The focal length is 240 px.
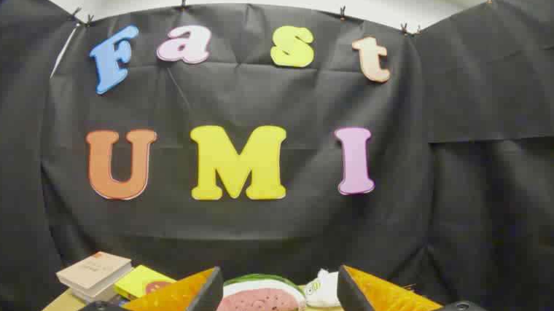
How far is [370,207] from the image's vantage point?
92.7 cm

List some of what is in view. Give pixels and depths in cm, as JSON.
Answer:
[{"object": "small white soft toy", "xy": [323, 290], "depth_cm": 57.7}, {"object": "yellow box", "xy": [142, 282], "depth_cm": 51.8}, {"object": "watermelon-slice cushion", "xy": [260, 298], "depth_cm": 52.9}]

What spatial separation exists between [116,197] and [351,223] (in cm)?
98.6

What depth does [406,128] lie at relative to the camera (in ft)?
3.149

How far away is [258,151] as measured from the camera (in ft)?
2.941

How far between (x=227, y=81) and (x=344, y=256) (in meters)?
0.981

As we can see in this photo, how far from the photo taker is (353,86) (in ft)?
3.216

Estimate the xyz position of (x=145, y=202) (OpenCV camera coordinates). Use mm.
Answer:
(-516, 204, 796)

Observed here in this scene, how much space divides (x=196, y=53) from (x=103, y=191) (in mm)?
786

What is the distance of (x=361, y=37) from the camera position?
1041mm

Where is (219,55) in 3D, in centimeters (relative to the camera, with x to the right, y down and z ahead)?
(-25.8, -50.3, 92.4)

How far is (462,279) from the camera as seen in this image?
0.613 m

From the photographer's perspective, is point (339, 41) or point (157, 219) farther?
point (339, 41)

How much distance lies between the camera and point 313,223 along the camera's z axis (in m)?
0.884

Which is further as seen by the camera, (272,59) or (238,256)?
(272,59)

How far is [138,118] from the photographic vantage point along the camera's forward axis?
2.785 feet

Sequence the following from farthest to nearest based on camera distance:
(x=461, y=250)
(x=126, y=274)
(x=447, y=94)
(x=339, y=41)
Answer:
(x=339, y=41) → (x=447, y=94) → (x=461, y=250) → (x=126, y=274)

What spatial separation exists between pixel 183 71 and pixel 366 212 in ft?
3.429
